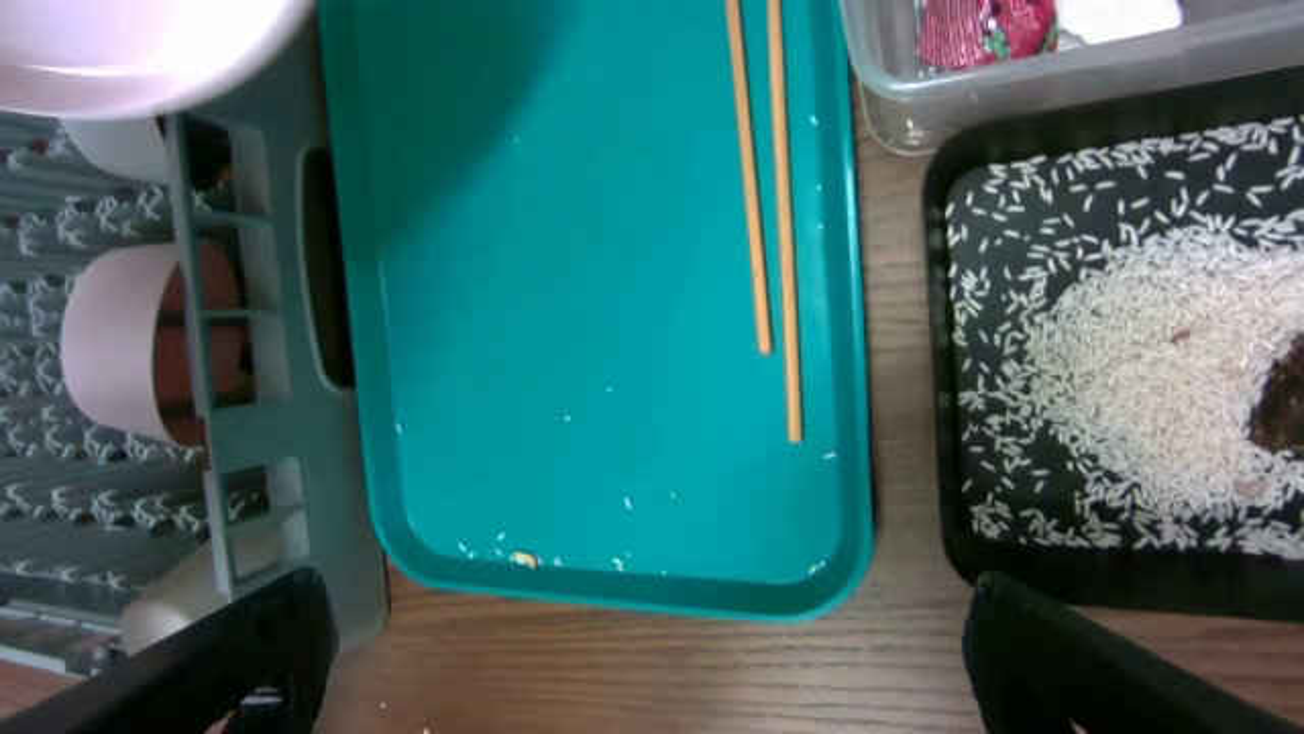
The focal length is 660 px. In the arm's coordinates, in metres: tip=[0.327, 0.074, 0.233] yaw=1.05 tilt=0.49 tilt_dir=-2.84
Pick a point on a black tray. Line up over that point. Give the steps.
Black tray: at (1133, 580)
Where the gripper would land: (830, 393)
Error right in the picture ≈ 0.125 m
Error up in the picture ≈ -0.069 m
Picture right, in the arm's axes = (cos(yaw), sin(yaw)) = (cos(1.05), sin(1.05)) = (0.498, 0.867)
Picture up, in the arm's axes = (-sin(yaw), cos(yaw)) = (-0.867, 0.498)
Move = error right × picture right + error up × picture up = 0.125 × (0.498, 0.867) + (-0.069) × (-0.867, 0.498) = (0.122, 0.074) m
Target = tip + move = (0.327, 0.074) + (0.122, 0.074) = (0.449, 0.148) m
Length of the move = √(0.122² + 0.074²) = 0.143 m
Already lined up (within 0.02 m)? 0.143 ≥ 0.02, so no
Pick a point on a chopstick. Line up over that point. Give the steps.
Chopstick: at (740, 74)
Where the gripper would land: (830, 393)
Error right in the picture ≈ -0.046 m
Error up in the picture ≈ 0.151 m
Picture right, in the arm's axes = (cos(yaw), sin(yaw)) = (cos(1.05), sin(1.05)) = (0.498, 0.867)
Picture up, in the arm's axes = (-sin(yaw), cos(yaw)) = (-0.867, 0.498)
Move = error right × picture right + error up × picture up = -0.046 × (0.498, 0.867) + 0.151 × (-0.867, 0.498) = (-0.154, 0.035) m
Target = tip + move = (0.327, 0.074) + (-0.154, 0.035) = (0.173, 0.109) m
Length of the move = √((-0.154)² + 0.035²) = 0.158 m
Already lined up (within 0.02 m)? 0.158 ≥ 0.02, so no
